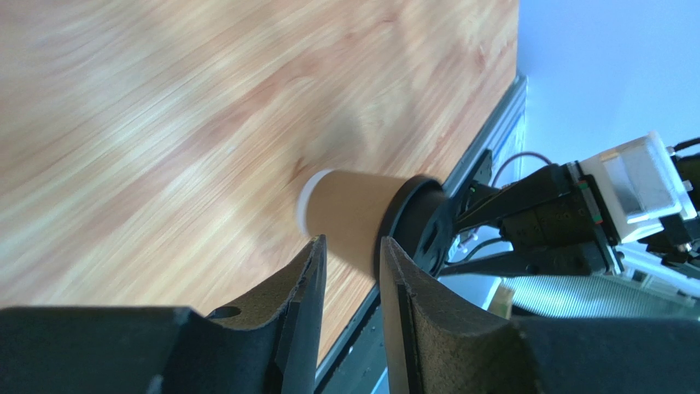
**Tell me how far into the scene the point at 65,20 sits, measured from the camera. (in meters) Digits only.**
0.142

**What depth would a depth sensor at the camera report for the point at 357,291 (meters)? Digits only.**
0.394

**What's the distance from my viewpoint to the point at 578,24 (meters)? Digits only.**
0.580

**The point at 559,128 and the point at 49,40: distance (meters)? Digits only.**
0.817

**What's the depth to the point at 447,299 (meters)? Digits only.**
0.084

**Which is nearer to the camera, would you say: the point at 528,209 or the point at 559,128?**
point at 528,209

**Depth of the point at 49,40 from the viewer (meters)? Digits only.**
0.140

